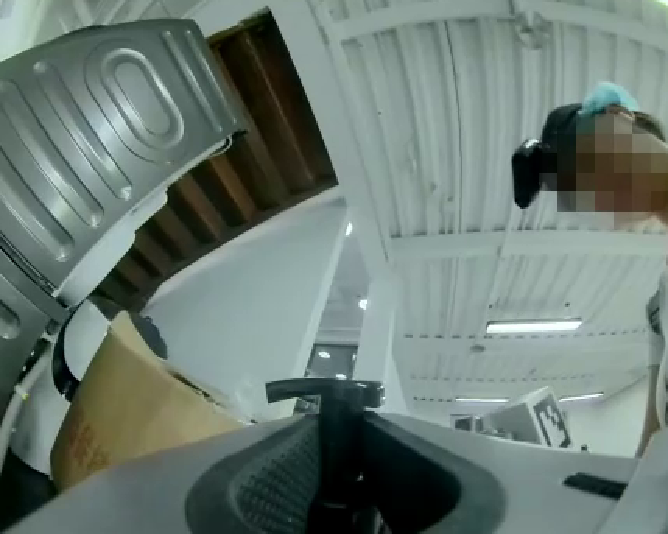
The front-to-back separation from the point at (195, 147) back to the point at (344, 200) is 1.27 meters.
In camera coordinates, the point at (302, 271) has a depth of 1.40 meters.
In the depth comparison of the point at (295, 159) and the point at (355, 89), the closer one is the point at (355, 89).
